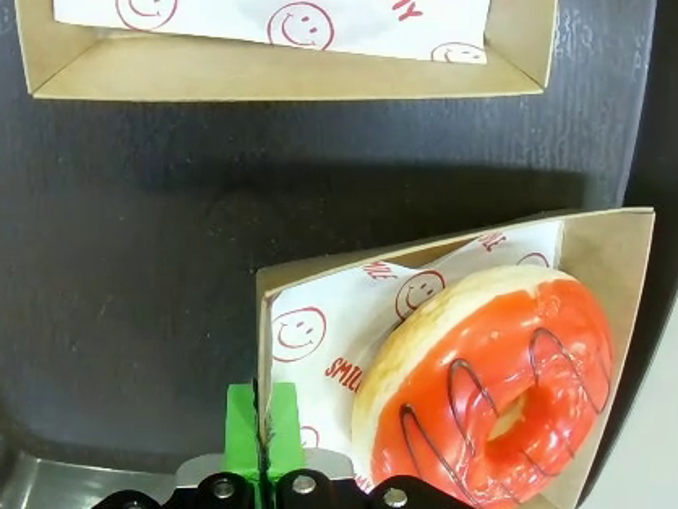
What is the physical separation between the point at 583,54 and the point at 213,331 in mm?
162

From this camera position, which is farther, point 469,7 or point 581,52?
point 581,52

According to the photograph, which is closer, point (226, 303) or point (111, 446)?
point (226, 303)

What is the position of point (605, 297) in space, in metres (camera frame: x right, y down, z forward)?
(0.096, 0.016, 0.197)

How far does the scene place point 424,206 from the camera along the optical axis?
0.641 ft

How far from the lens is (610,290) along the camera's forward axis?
7.66 inches

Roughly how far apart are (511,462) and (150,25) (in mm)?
179

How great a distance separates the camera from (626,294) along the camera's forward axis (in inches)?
7.51

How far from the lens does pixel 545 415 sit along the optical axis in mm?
185

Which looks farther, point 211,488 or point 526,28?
point 526,28

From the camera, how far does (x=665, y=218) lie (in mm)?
189

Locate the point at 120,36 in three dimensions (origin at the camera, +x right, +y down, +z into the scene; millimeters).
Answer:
(-62, -63, 152)

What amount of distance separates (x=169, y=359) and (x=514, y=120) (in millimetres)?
151

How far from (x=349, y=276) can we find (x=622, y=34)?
123mm

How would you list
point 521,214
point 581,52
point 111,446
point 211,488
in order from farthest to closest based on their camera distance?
1. point 111,446
2. point 521,214
3. point 581,52
4. point 211,488

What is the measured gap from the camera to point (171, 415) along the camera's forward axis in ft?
0.751

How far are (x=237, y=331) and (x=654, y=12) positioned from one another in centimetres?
18.7

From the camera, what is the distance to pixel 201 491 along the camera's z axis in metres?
0.098

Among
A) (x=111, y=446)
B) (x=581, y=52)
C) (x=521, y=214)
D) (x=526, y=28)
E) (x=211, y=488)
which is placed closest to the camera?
(x=211, y=488)

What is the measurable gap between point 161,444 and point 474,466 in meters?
0.133

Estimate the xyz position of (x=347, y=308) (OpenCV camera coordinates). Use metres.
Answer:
(0.003, 0.015, 0.164)

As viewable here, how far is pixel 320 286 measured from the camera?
15.8cm

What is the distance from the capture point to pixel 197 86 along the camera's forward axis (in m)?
0.141
